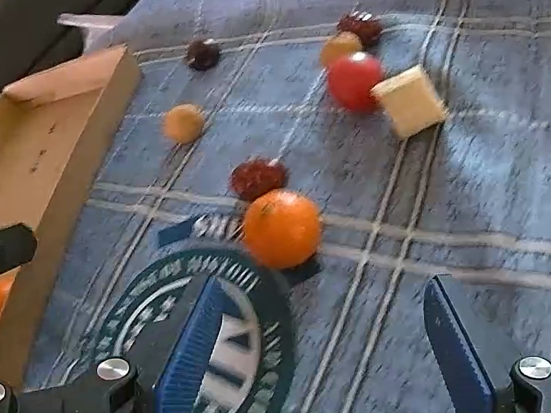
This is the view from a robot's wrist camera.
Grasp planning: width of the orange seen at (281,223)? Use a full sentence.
A gripper closing on the orange seen at (281,223) needs an opening of about 34 mm.
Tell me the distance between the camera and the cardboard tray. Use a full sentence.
The cardboard tray is at a depth of 350 mm.
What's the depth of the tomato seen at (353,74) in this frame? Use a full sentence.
The tomato seen at (353,74) sits 231 mm from the camera.
